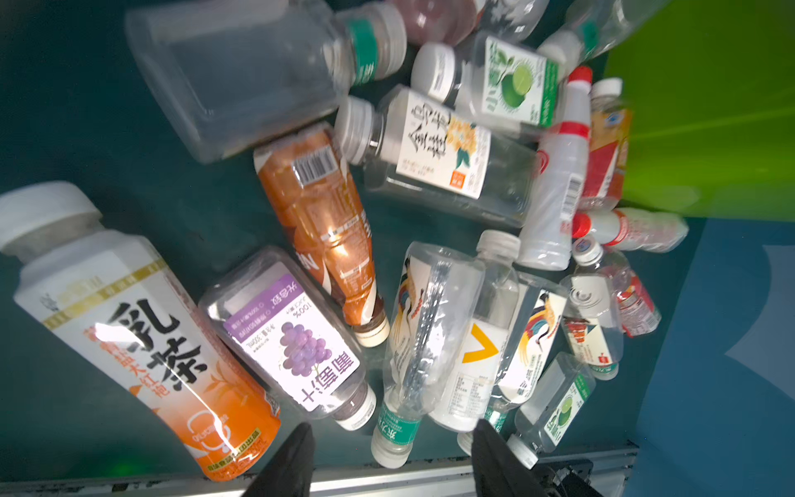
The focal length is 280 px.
(1) Dragging a cursor across the photo from the right edge to the left edge, which would it pass first, the white bottle near (473, 357) or the milk-tea bottle near (142, 344)?
Solution: the white bottle
(2) Pushing the milk-tea bottle near (142, 344) in a straight line until it touches the white bottle near (473, 357): which way does the milk-tea bottle near (142, 344) travel in the camera's view, right or left?
Solution: right
(3) A shout from the camera bounces off each object. Which of the white bottle near (473, 357) or the milk-tea bottle near (142, 344) sends its echo back quicker?
Solution: the milk-tea bottle
